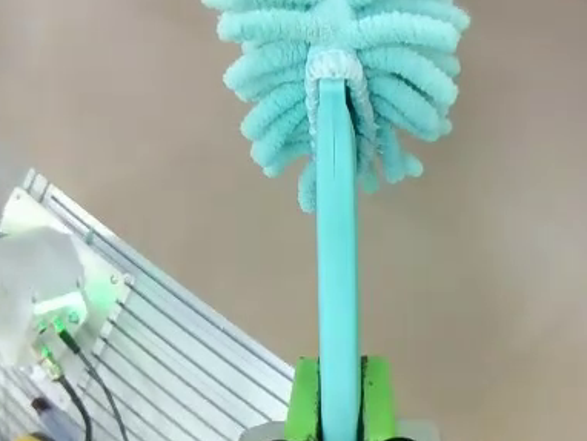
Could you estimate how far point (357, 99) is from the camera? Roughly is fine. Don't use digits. Five inches
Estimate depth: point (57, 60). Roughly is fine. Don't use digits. Twenty-four inches
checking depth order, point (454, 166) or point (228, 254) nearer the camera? Point (454, 166)
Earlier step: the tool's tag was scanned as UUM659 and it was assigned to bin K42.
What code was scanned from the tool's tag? UUM659
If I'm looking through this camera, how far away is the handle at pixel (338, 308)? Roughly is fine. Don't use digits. Five inches
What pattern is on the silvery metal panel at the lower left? Parallel straight grooves
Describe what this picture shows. A green gripper holds a teal duster with a fluffy head above a plain brownish surface, with a grooved metal panel and black cables at the lower left.
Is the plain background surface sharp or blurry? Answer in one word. Blurry
